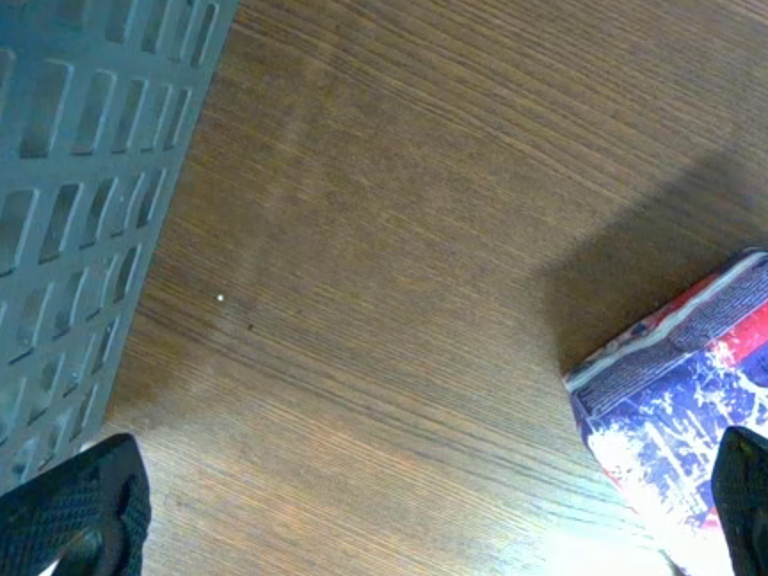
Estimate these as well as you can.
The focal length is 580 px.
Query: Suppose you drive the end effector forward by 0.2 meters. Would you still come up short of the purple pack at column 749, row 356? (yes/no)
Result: No.
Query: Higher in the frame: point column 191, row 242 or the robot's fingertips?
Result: Point column 191, row 242.
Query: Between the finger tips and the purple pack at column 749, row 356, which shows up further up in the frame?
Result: The purple pack at column 749, row 356.
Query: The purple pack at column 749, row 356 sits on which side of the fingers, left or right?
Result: Right.
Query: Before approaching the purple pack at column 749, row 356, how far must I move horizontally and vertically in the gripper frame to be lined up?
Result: 0.133 meters to the right; 0.072 meters down.
